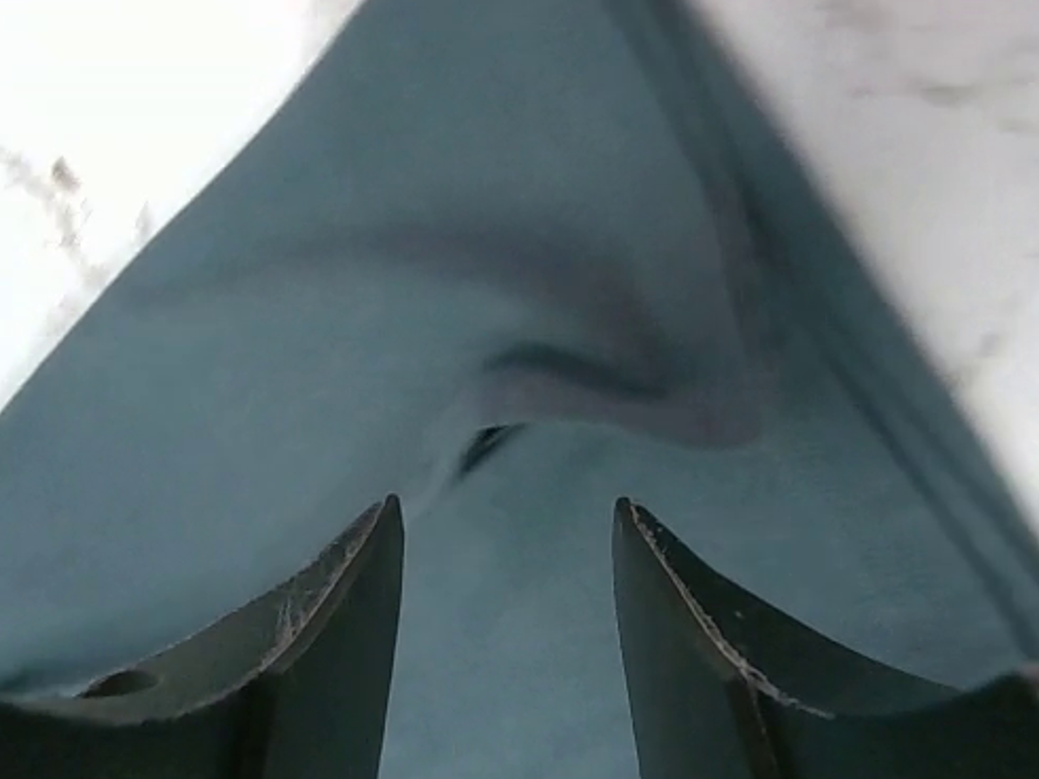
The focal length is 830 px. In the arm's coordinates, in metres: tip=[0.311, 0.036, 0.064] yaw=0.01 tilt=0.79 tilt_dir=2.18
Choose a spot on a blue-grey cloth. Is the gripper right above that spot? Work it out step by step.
Blue-grey cloth: at (523, 212)
Where the gripper would land: (621, 447)
Gap right in the image ≈ -0.024 m
Gap up in the image ≈ 0.053 m
Image right, in the arm's axes = (cos(yaw), sin(yaw)) = (cos(0.01), sin(0.01)) = (1.000, 0.010)
Image up, in the arm's axes = (-sin(yaw), cos(yaw)) = (-0.010, 1.000)
Move = gap right × image right + gap up × image up = -0.024 × (1.000, 0.010) + 0.053 × (-0.010, 1.000) = (-0.025, 0.053) m
New position = tip + move = (0.311, 0.036) + (-0.025, 0.053) = (0.286, 0.089) m
Length of the move = √((-0.025)² + 0.053²) = 0.059 m
Lined up (within 0.02 m)? 0.059 ≥ 0.02, so no
